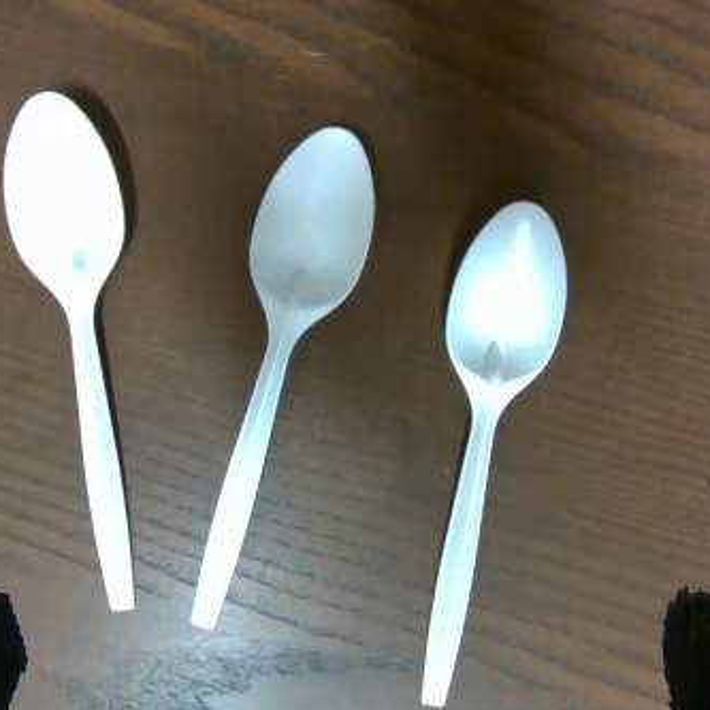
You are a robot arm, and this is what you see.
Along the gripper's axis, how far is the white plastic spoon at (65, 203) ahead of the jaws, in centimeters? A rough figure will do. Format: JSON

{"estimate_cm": 15}

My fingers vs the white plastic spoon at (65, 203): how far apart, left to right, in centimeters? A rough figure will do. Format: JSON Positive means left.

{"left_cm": 9}

